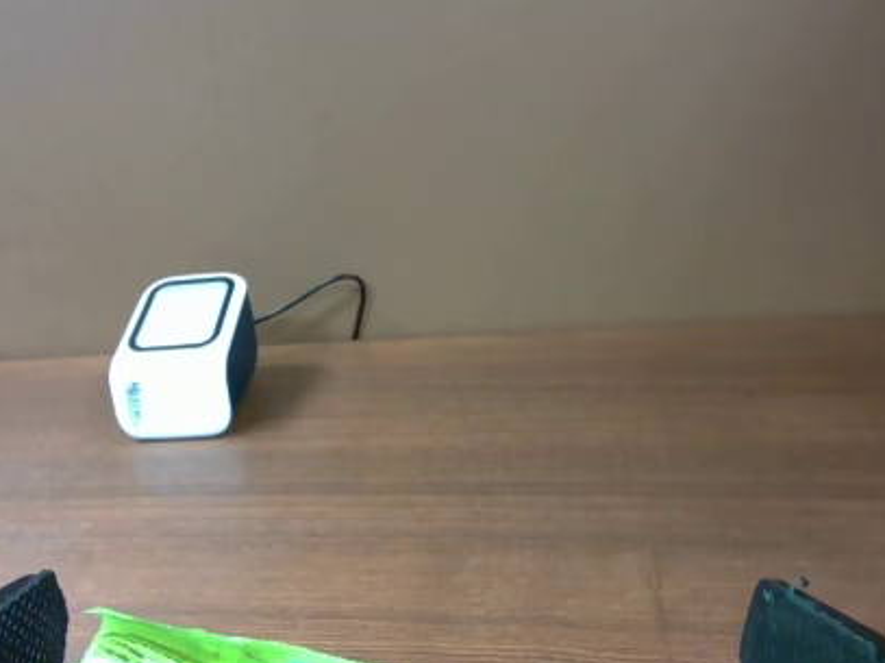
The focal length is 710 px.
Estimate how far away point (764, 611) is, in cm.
9.0
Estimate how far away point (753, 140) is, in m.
0.533
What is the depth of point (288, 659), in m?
0.276
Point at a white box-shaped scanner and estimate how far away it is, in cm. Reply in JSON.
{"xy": [185, 351], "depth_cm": 50.4}
